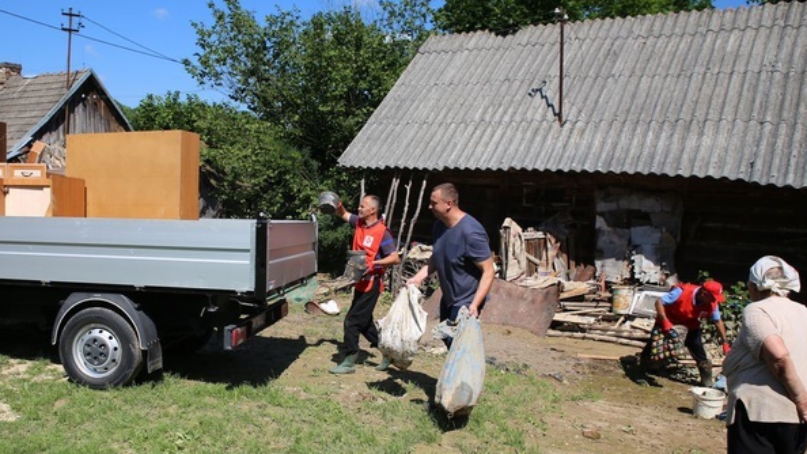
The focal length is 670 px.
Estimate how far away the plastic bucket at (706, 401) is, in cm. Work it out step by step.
Edges: (692, 402), (725, 402)
Physical size ~ 30.0 cm
Size in the image = 725 - 692 = 33 px
Depth = focal length * physical size / size in the image = 670 * 30.0 / 33 = 609.1 cm
